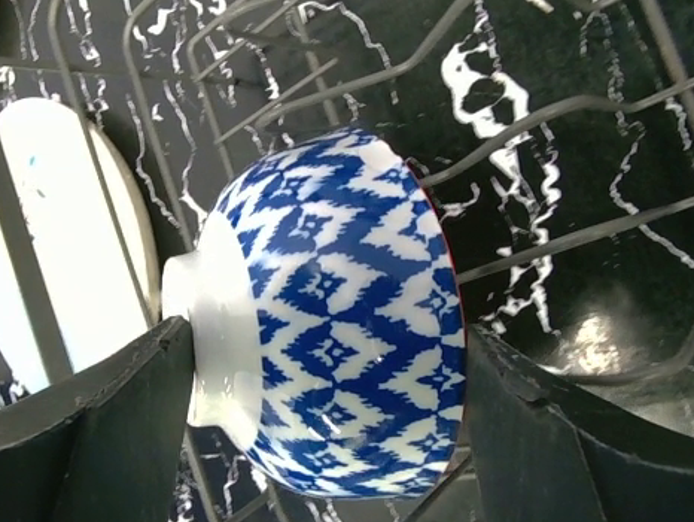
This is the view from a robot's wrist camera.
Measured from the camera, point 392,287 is 13.0 centimetres away.
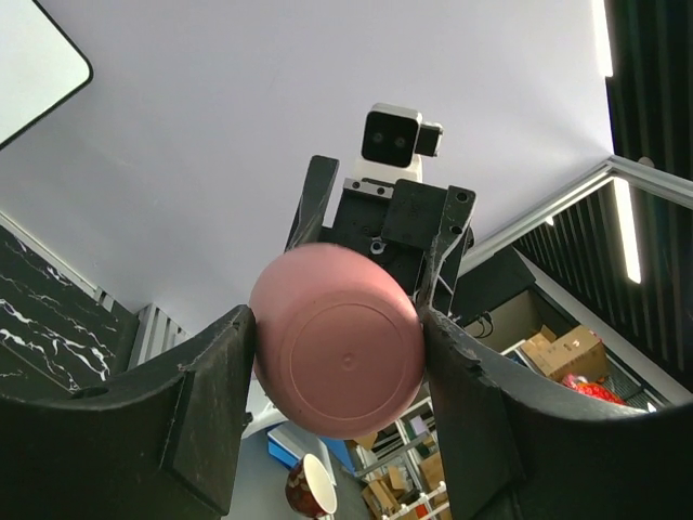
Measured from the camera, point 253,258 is 79.3 centimetres away.
